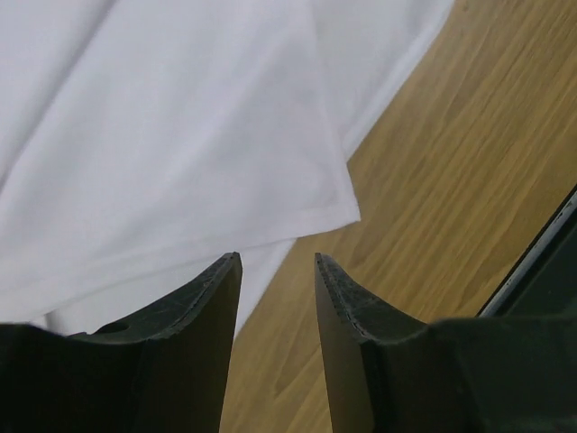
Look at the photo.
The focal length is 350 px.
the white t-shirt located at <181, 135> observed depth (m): 0.211
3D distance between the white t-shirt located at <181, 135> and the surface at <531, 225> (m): 0.246
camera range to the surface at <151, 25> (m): 0.191
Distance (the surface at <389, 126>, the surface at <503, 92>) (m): 0.075
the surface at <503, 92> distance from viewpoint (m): 0.219
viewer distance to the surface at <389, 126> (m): 0.219
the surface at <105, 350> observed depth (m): 0.042
